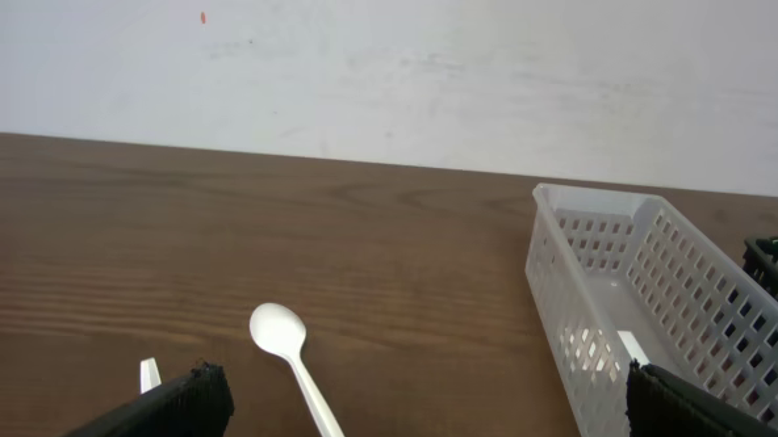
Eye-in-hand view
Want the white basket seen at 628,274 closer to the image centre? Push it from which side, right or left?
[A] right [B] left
[A] right
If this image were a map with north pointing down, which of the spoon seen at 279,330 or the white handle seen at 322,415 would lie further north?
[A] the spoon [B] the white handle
[B] the white handle
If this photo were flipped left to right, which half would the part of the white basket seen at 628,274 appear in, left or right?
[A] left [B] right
[A] left
